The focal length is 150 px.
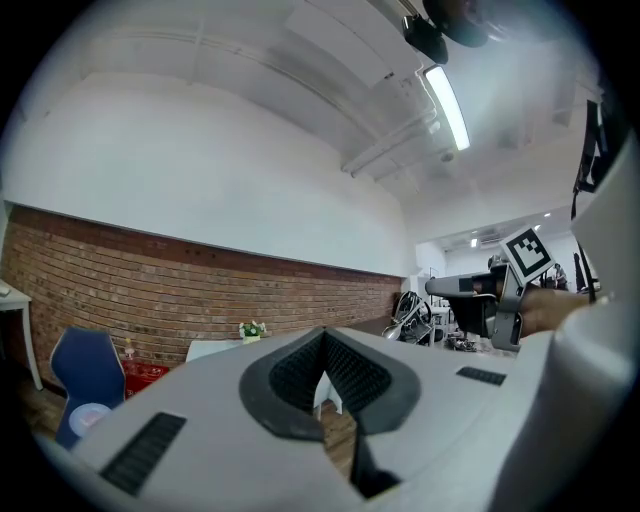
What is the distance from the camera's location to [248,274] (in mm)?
1114

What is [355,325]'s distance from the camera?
166.2cm

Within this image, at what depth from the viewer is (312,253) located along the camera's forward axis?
53.01 inches

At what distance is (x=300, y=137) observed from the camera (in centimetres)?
147.8

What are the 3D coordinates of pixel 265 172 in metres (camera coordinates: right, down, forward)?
(-0.463, -0.705, 1.167)

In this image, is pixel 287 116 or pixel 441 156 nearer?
pixel 287 116

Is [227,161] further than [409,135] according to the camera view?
No

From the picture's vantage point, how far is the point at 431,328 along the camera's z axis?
1.320 m

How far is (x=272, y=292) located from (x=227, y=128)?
59.52 inches

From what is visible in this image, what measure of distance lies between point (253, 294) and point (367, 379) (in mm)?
1205

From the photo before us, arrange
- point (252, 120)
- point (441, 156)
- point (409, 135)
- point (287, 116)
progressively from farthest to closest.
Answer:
point (441, 156)
point (287, 116)
point (409, 135)
point (252, 120)

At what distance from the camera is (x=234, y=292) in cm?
102.6

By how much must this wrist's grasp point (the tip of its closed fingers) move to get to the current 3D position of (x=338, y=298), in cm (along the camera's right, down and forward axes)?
(20.5, 44.0, 151.8)

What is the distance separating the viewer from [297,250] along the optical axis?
1.256 m

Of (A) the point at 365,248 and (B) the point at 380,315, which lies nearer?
(A) the point at 365,248

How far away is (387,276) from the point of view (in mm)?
2346

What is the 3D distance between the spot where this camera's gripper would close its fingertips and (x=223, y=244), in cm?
103.8

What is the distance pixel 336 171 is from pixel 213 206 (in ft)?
4.798

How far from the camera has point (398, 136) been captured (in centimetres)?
130.6

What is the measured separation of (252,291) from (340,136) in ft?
6.792

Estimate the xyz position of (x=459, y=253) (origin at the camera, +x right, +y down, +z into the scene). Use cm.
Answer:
(600.6, -2.8, 509.8)

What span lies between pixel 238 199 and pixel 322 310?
4.126 ft

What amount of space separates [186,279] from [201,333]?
1.288 feet

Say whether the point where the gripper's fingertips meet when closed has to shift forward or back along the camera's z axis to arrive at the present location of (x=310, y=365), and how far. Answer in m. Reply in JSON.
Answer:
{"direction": "back", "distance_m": 0.024}

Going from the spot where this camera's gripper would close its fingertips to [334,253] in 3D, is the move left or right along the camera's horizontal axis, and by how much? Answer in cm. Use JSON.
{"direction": "right", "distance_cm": 14.5}

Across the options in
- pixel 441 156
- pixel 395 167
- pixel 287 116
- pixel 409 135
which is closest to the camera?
pixel 409 135

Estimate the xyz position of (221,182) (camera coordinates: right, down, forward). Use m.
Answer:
(-0.720, -0.529, 0.937)
